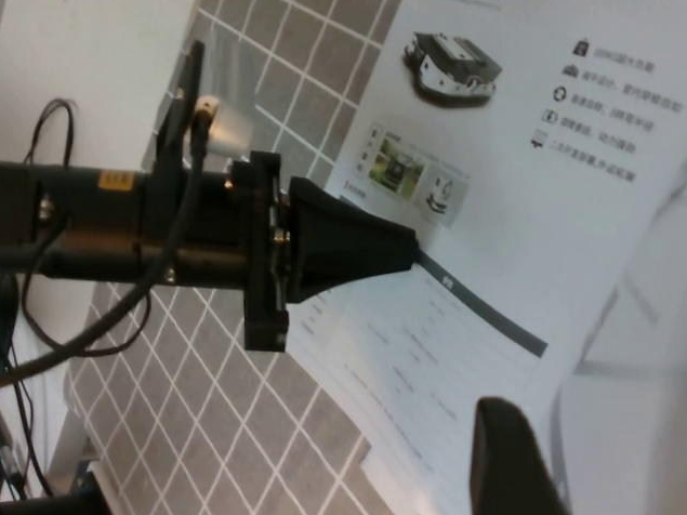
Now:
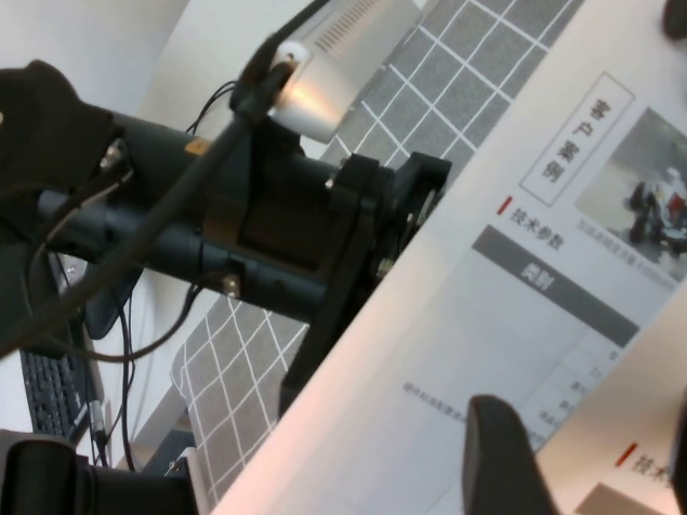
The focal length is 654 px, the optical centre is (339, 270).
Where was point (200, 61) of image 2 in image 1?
[20, 87]
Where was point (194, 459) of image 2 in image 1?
[99, 470]
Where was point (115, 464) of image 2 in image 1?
[35, 498]
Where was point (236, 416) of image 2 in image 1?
[127, 418]
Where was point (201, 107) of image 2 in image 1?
[32, 131]
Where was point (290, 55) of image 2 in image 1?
moved
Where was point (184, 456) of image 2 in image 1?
[90, 470]
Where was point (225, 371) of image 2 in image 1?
[109, 381]
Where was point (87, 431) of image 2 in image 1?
[3, 480]
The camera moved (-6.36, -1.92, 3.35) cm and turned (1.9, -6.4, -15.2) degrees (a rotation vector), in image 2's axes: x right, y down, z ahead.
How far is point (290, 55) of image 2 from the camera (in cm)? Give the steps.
In image 1: it moved, so can't triangulate
Estimated depth ~ 18.6 cm
